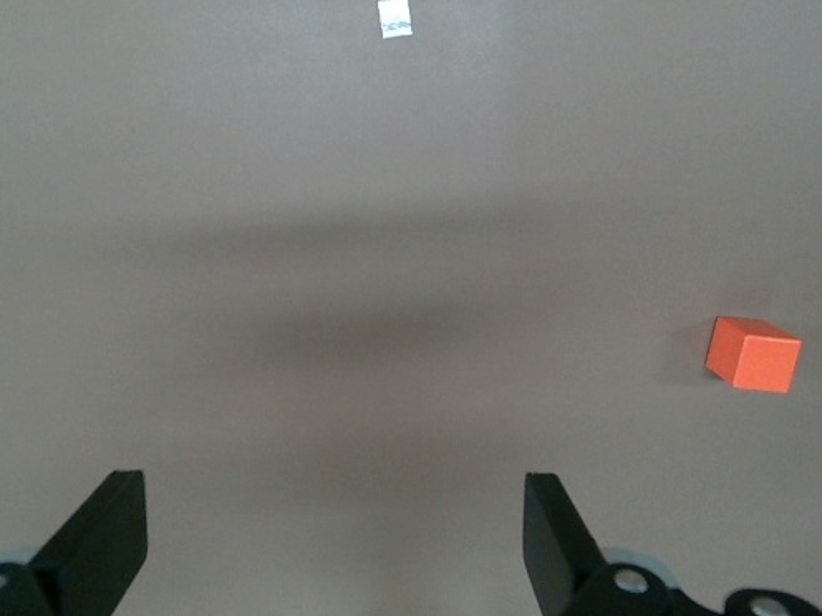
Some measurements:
### Point to a small white tag, then give the depth in centimeters.
(396, 17), 52.0 cm

